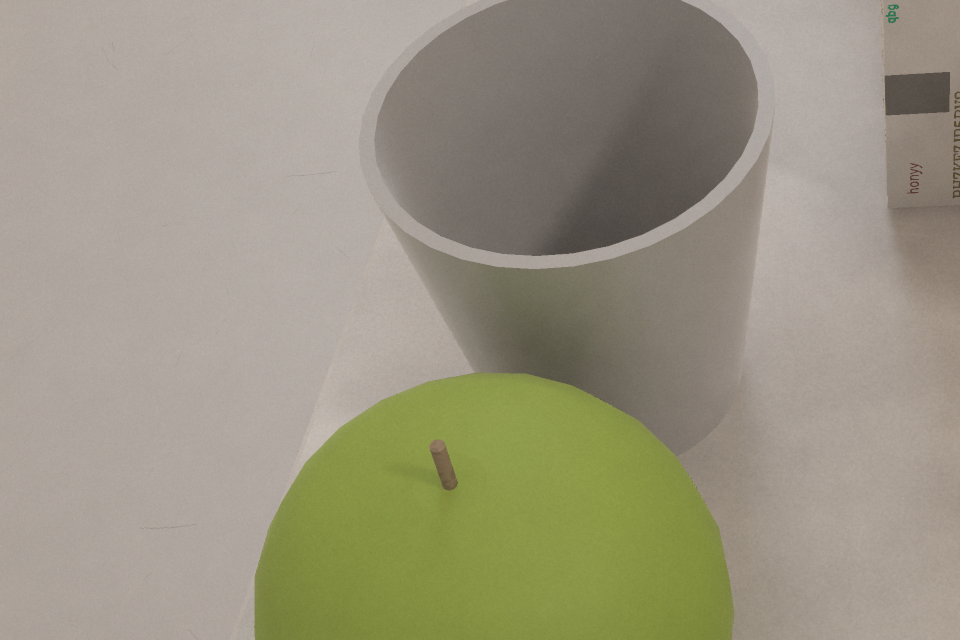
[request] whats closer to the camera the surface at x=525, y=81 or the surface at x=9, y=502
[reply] the surface at x=525, y=81
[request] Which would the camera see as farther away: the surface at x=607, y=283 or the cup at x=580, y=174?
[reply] the cup at x=580, y=174
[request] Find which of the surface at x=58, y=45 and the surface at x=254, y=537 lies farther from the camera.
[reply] the surface at x=58, y=45
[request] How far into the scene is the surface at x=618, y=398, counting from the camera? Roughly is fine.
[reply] approx. 348 millimeters
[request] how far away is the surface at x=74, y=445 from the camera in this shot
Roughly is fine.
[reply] approx. 1485 millimeters
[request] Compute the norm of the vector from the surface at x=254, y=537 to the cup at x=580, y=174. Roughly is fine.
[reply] approx. 1042 millimeters
